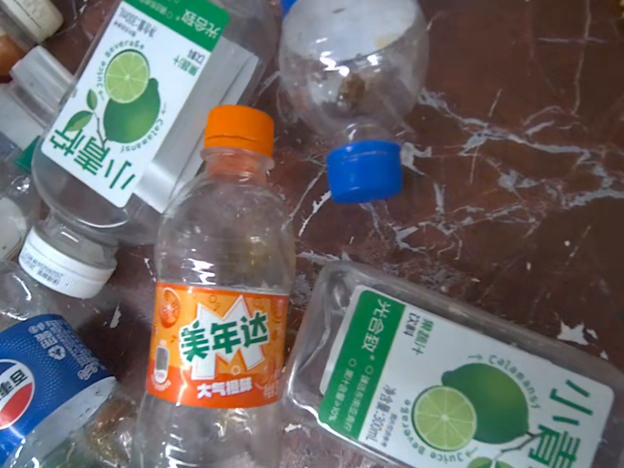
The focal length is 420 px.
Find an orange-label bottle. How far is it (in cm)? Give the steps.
Location: (217, 330)
Edges: (152, 342), (283, 355)
Apparent size = √((283 − 152)² + (355 − 342)²) = 132 px
Actual size ≈ 5.2 cm
Depth = focal length × actual size / apparent size = 420 × 5.2 / 132 = 16.5 cm
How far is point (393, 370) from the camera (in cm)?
16.2
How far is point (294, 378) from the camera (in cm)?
16.8
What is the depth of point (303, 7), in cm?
16.3
